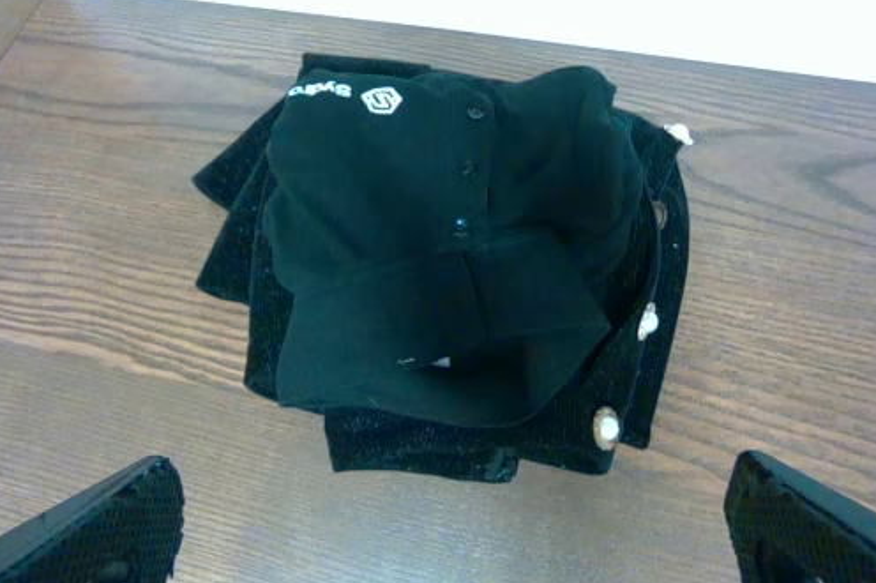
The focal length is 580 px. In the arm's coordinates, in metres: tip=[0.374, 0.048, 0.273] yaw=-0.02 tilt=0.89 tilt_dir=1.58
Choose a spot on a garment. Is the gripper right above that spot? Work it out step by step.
Garment: pixel (380, 439)
Spot straight below the gripper: (452, 529)
Error right in the image: about -0.043 m
Error up in the image: about 0.048 m
Image right, in the arm's axes = (cos(yaw), sin(yaw)) = (cos(-0.02), sin(-0.02)) = (1.000, -0.020)
Image up, in the arm's axes = (-sin(yaw), cos(yaw)) = (0.020, 1.000)
Move = error right * image right + error up * image up = -0.043 * (1.000, -0.020) + 0.048 * (0.020, 1.000) = (-0.042, 0.049) m
Goal = tip + move = (0.374, 0.048) + (-0.042, 0.049) = (0.332, 0.097) m
Distance to move = sqrt((-0.042)^2 + 0.049^2) = 0.065 m
Lined up (within 0.02 m)? 0.065 >= 0.02, so no
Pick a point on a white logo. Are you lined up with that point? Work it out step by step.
White logo: pixel (380, 99)
Spot straight below the gripper: (452, 529)
Error right in the image: about -0.045 m
Error up in the image: about 0.239 m
Image right, in the arm's axes = (cos(yaw), sin(yaw)) = (cos(-0.02), sin(-0.02)) = (1.000, -0.020)
Image up, in the arm's axes = (-sin(yaw), cos(yaw)) = (0.020, 1.000)
Move = error right * image right + error up * image up = -0.045 * (1.000, -0.020) + 0.239 * (0.020, 1.000) = (-0.040, 0.240) m
Goal = tip + move = (0.374, 0.048) + (-0.040, 0.240) = (0.334, 0.288) m
Distance to move = sqrt((-0.040)^2 + 0.240^2) = 0.243 m
Lined up (within 0.02 m)? 0.243 >= 0.02, so no
